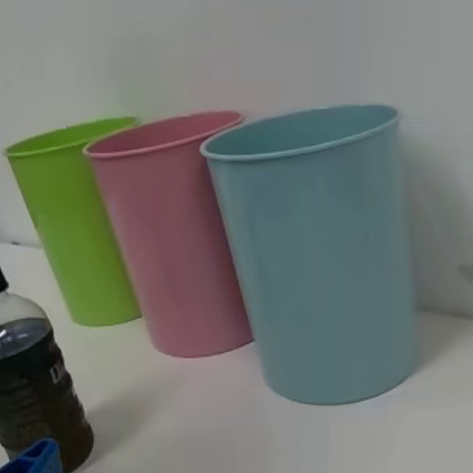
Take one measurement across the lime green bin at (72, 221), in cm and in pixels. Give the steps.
Physical span ≈ 25.4 cm
Edge pixels: (70, 125), (74, 321)
Span in the image = √((74 - 70)² + (321 - 125)²) = 196 px
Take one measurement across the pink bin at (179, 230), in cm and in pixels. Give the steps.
Physical span ≈ 26.4 cm
Edge pixels: (163, 119), (173, 356)
Span in the image = √((173 - 163)² + (356 - 119)²) = 237 px
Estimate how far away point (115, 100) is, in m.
0.78
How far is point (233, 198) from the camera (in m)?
0.46
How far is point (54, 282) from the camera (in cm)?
90.8
